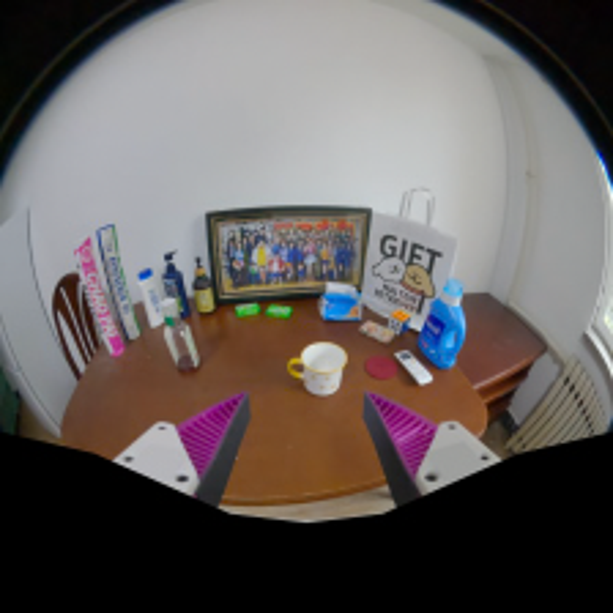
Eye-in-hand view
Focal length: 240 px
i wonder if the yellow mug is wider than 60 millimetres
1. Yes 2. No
1.

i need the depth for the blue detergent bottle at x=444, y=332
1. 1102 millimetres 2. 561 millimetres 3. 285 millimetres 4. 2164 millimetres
2.

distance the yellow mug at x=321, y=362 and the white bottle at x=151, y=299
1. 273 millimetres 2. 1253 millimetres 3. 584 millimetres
3.

